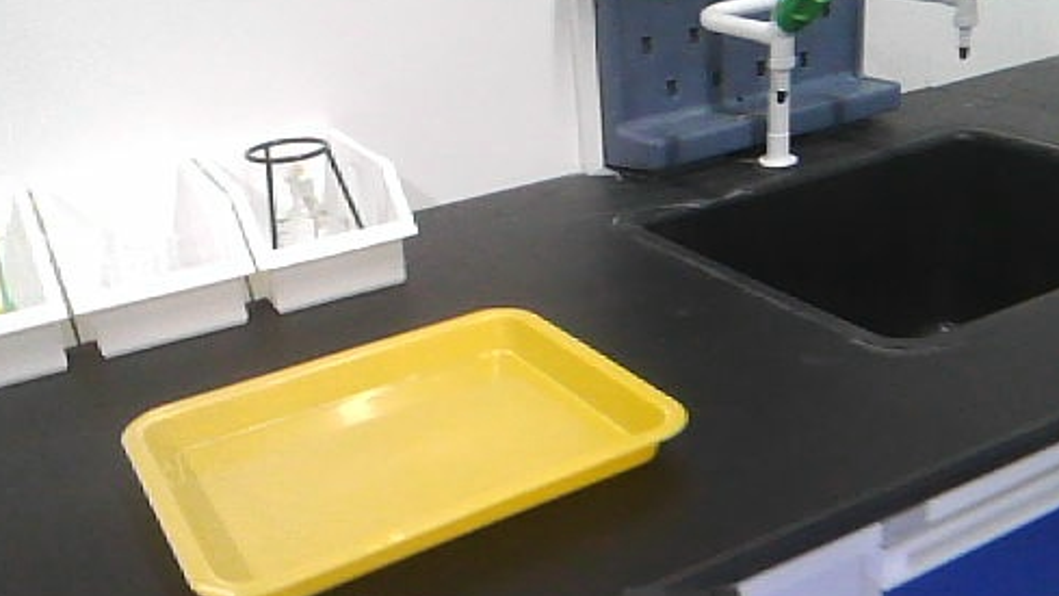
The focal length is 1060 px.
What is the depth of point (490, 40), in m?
1.239
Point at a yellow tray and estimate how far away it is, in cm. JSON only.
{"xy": [293, 480], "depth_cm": 74.0}
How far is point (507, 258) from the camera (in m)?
1.103
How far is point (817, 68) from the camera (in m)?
1.435
